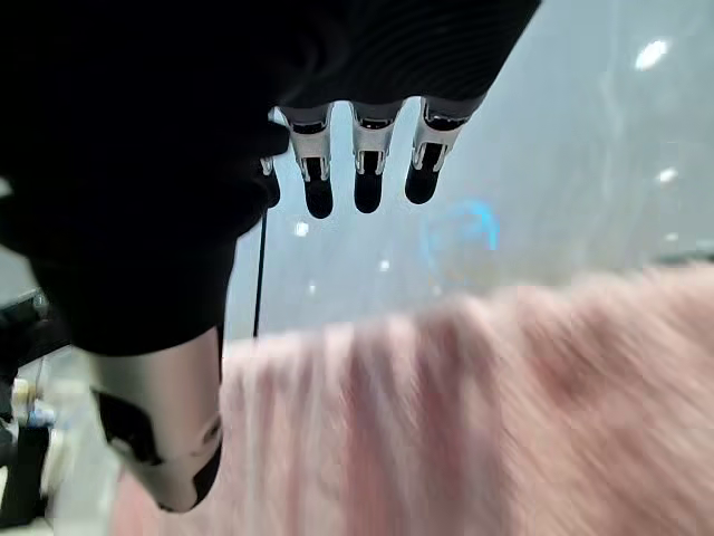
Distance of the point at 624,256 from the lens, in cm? ~18.7 cm
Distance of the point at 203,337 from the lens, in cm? ~7.0 cm
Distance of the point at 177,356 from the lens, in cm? ~6.7 cm
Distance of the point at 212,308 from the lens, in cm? ~7.0 cm
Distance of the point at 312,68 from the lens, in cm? ~6.3 cm
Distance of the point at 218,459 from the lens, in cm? ~8.7 cm
